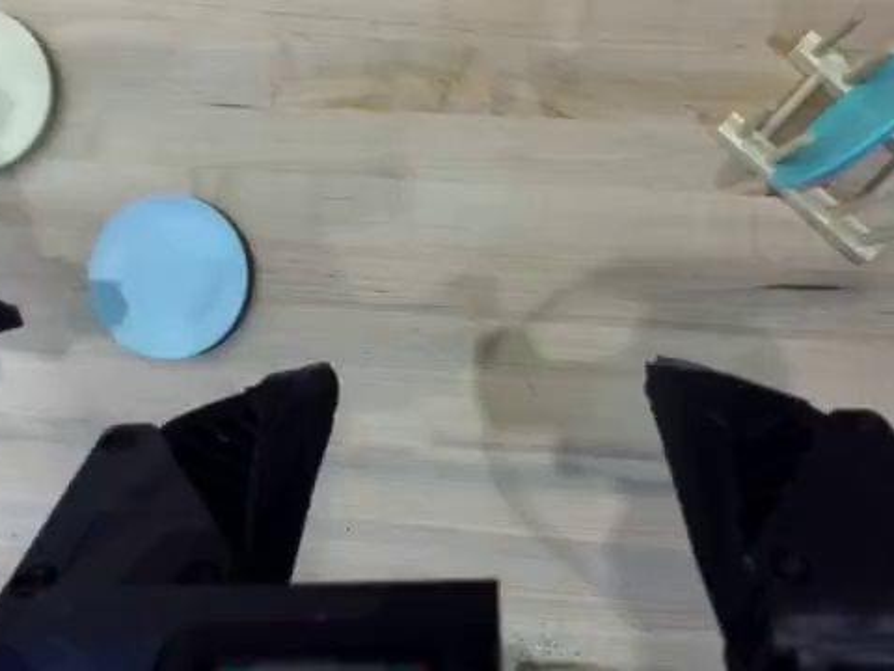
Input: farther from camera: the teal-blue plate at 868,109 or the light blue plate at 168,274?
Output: the light blue plate
